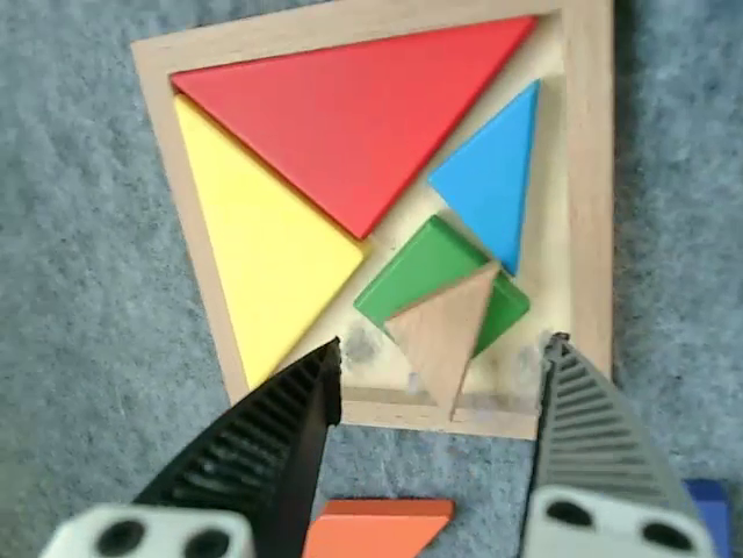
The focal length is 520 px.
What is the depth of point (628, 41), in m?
0.116
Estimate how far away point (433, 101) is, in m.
0.125
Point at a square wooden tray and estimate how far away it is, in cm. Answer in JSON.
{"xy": [586, 174], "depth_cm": 12.2}
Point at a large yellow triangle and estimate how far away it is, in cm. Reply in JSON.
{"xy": [273, 244], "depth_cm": 15.4}
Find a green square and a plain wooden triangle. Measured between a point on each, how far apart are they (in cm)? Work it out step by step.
Green square: at (430, 273), depth ≈ 14.2 cm
Plain wooden triangle: at (447, 331), depth ≈ 14.0 cm
Offset in the image plane ≈ 1.6 cm
Depth offset = 14.2 - 14.0 = 0.2 cm
Total distance = sqrt(offset in the image plane^2 + depth offset^2) = sqrt(1.6^2 + 0.2^2) = 1.6 cm
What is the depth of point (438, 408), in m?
0.158
